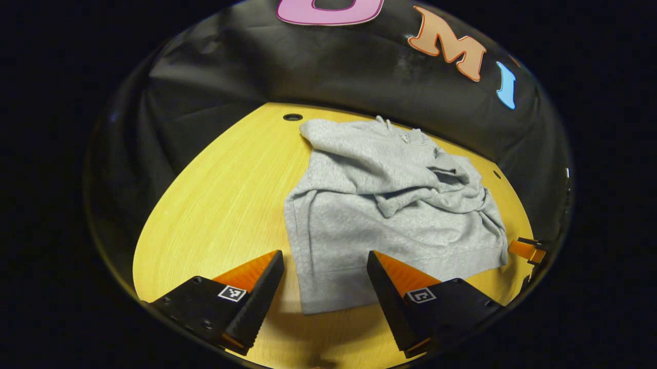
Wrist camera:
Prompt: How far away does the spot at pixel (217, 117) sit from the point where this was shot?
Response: Around 41.0 centimetres.

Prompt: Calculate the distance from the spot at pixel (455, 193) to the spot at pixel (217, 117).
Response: Just about 68.2 centimetres.

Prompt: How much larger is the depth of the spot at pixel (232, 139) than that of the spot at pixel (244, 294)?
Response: Roughly 23.6 centimetres.

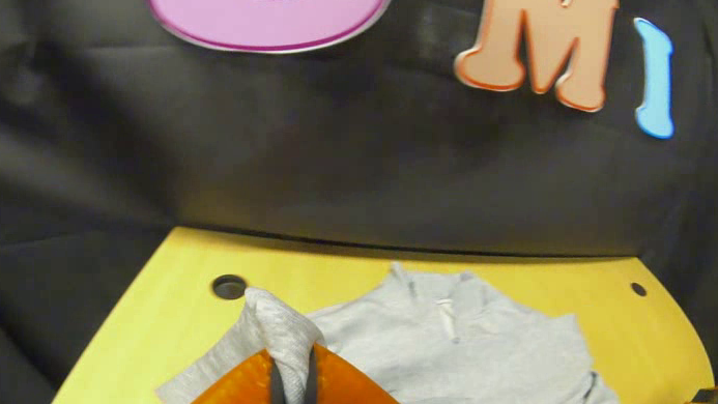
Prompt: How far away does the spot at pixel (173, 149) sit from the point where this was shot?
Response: Around 36.8 centimetres.

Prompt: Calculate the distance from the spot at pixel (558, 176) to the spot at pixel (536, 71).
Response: Just about 19.4 centimetres.

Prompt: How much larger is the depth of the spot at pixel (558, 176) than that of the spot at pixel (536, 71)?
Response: Roughly 9.8 centimetres.

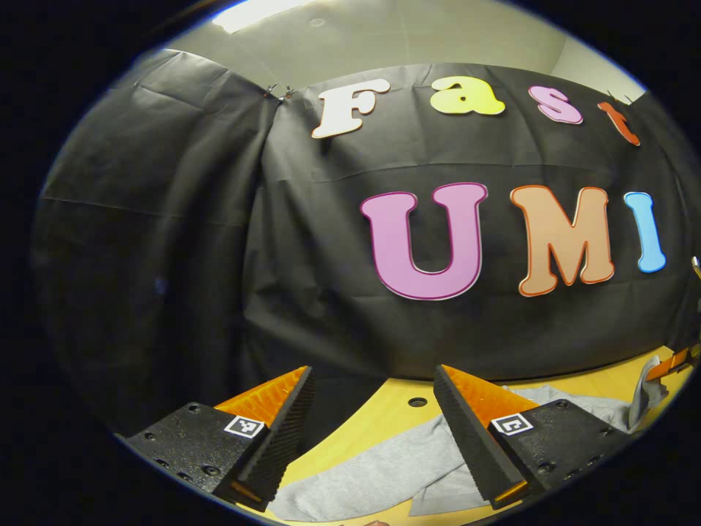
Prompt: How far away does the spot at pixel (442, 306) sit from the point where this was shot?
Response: Around 52.8 centimetres.

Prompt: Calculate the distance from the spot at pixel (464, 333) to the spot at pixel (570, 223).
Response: Just about 43.1 centimetres.

